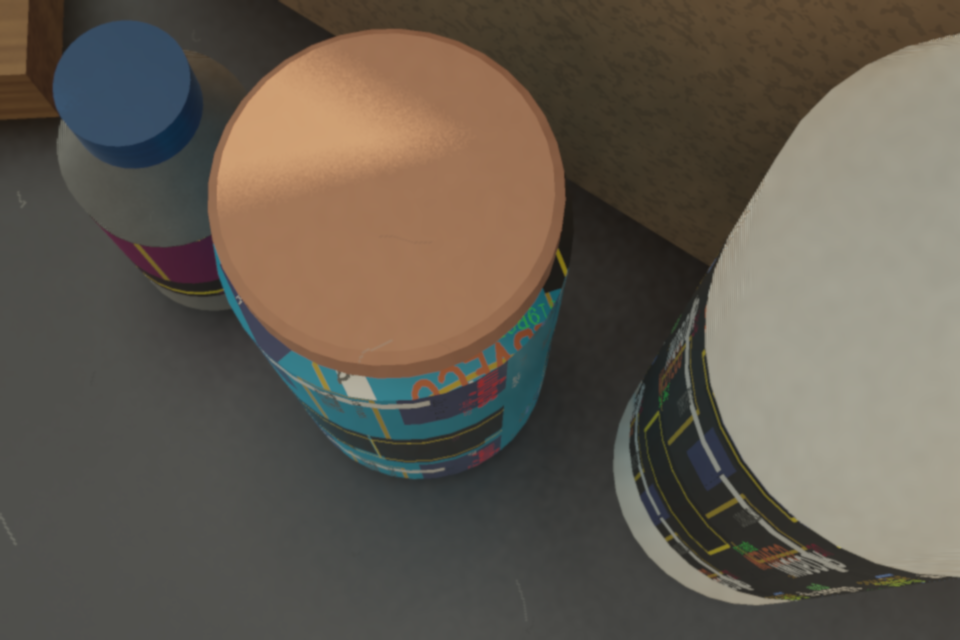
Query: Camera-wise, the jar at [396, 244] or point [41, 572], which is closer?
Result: Of the jar at [396, 244] and point [41, 572], the shallower in depth is the jar at [396, 244].
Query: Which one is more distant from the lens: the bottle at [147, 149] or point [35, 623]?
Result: Between the bottle at [147, 149] and point [35, 623], the greater distance from the camera belongs to point [35, 623].
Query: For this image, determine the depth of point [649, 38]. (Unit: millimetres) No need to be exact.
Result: The photo places point [649, 38] at a depth of 271 mm.
